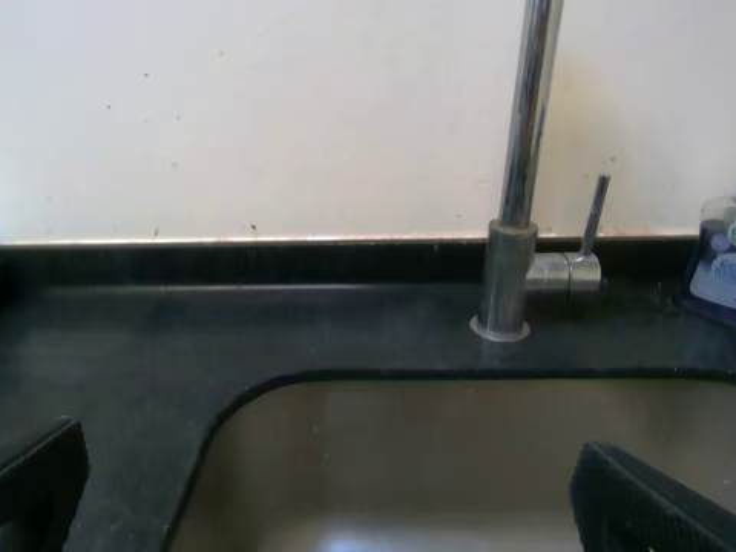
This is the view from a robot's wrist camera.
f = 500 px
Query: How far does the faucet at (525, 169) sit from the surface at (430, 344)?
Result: 6.1 in
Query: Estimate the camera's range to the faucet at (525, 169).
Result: 14.8 in
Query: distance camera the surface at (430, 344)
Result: 16.5 in
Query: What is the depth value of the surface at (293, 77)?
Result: 17.3 in
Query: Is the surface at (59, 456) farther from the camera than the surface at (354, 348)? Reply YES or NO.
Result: NO
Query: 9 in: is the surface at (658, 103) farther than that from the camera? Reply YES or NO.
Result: YES
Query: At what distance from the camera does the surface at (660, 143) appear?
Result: 18.6 in
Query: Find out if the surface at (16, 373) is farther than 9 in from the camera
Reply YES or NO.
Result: YES
